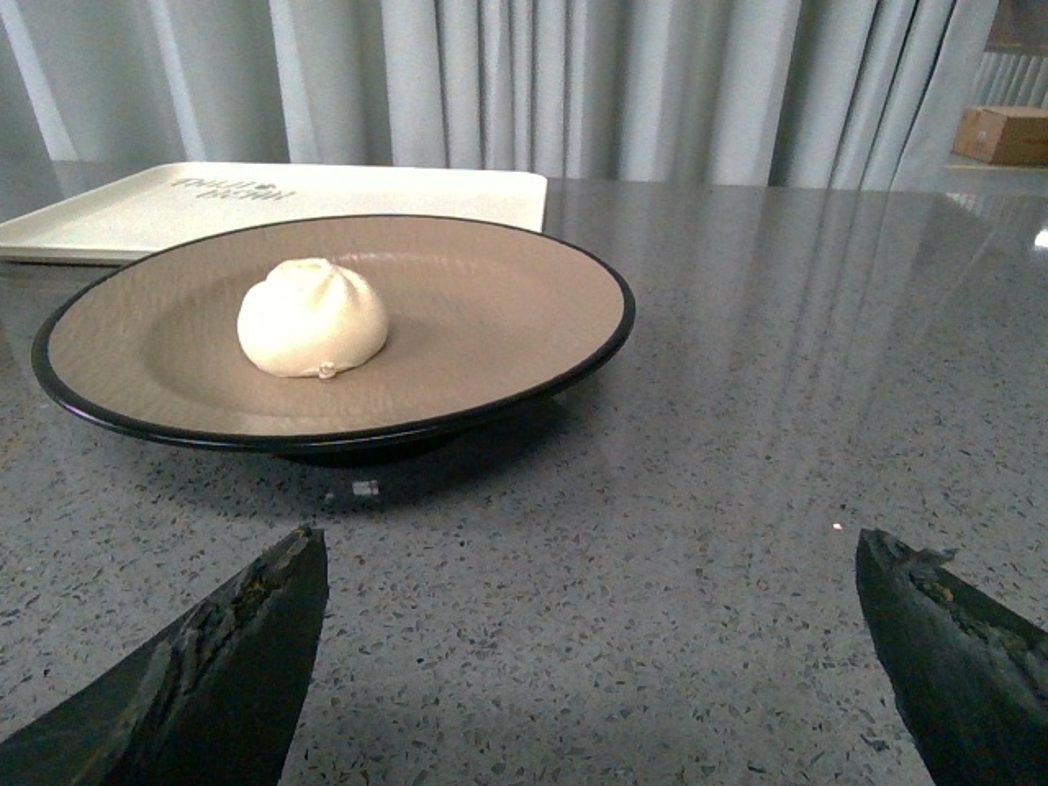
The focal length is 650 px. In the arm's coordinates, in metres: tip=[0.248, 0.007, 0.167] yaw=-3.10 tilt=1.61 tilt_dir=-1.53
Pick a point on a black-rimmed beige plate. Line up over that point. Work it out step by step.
Black-rimmed beige plate: pixel (490, 311)
Spot straight below the gripper: below the image
Error right in the image ≈ -0.025 m
Error up in the image ≈ 0.212 m
Image right, in the arm's axes = (cos(yaw), sin(yaw)) = (cos(-3.10), sin(-3.10)) = (-0.999, -0.042)
Image up, in the arm's axes = (-sin(yaw), cos(yaw)) = (0.042, -0.999)
Move = error right × image right + error up × image up = -0.025 × (-0.999, -0.042) + 0.212 × (0.042, -0.999) = (0.034, -0.211) m
Goal = tip + move = (0.248, 0.007) + (0.034, -0.211) = (0.282, -0.204) m
Distance to move = √(0.034² + (-0.211)²) = 0.214 m
Lined up before moving (within 0.02 m)? 0.214 ≥ 0.02, so no
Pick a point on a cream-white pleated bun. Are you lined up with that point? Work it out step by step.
Cream-white pleated bun: pixel (311, 318)
Spot straight below the gripper: below the image
Error right in the image ≈ -0.087 m
Error up in the image ≈ 0.149 m
Image right, in the arm's axes = (cos(yaw), sin(yaw)) = (cos(-3.10), sin(-3.10)) = (-0.999, -0.042)
Image up, in the arm's axes = (-sin(yaw), cos(yaw)) = (0.042, -0.999)
Move = error right × image right + error up × image up = -0.087 × (-0.999, -0.042) + 0.149 × (0.042, -0.999) = (0.093, -0.145) m
Goal = tip + move = (0.248, 0.007) + (0.093, -0.145) = (0.341, -0.138) m
Distance to move = √(0.093² + (-0.145)²) = 0.172 m
Lined up (within 0.02 m)? 0.172 ≥ 0.02, so no
